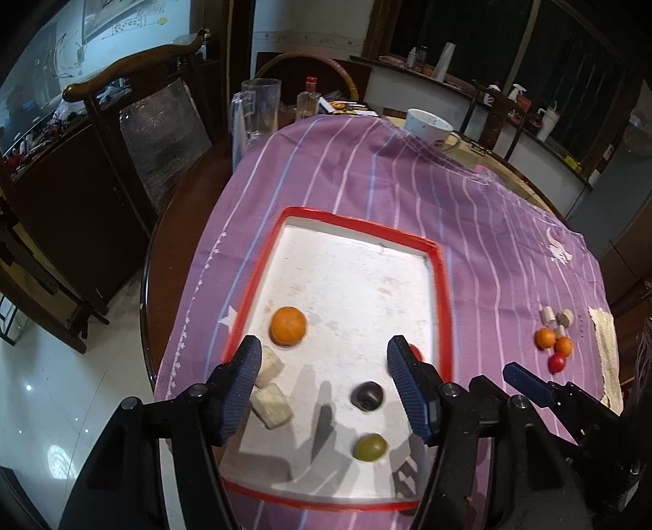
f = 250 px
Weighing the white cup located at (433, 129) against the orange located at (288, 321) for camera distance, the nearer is the orange.
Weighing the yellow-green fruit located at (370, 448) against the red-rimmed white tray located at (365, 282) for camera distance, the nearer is the yellow-green fruit.
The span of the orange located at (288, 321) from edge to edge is 1.3 in.
